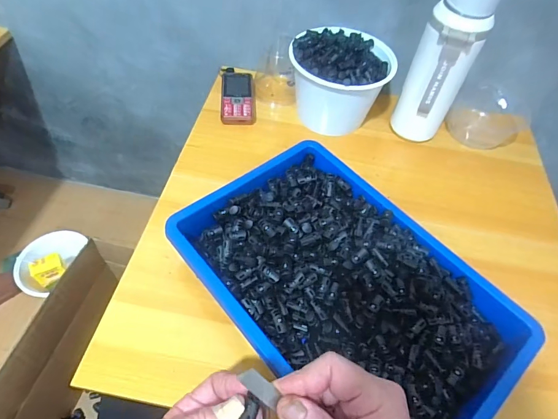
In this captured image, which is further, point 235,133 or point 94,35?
point 94,35

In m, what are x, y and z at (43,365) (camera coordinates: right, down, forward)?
(-0.429, 0.283, 0.671)

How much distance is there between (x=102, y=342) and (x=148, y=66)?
58.9cm

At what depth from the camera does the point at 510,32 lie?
0.608m

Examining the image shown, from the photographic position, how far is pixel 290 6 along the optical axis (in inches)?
24.91

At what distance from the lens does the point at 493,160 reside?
652 millimetres

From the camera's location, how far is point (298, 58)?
565mm

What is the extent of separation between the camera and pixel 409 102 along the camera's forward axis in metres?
0.596

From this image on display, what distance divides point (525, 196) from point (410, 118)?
22.7 centimetres

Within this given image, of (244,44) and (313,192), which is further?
(244,44)

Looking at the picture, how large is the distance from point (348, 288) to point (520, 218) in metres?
0.373

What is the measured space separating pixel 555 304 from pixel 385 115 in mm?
398

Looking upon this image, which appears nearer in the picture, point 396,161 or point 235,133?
point 235,133

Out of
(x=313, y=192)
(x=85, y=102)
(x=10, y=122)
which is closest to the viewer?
(x=313, y=192)

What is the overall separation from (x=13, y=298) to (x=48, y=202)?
31.5 cm

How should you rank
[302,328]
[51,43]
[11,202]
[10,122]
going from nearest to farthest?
[302,328] → [51,43] → [10,122] → [11,202]

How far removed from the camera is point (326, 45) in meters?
0.586

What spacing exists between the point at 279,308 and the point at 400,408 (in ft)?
0.596

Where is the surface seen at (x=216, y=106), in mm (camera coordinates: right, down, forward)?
(-112, -184, 661)

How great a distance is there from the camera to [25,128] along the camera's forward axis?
100.6 cm

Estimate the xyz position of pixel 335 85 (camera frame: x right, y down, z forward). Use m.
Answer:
(0.083, -0.183, 0.542)

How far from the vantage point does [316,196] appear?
50.3 cm

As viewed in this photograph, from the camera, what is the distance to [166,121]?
90.7 cm
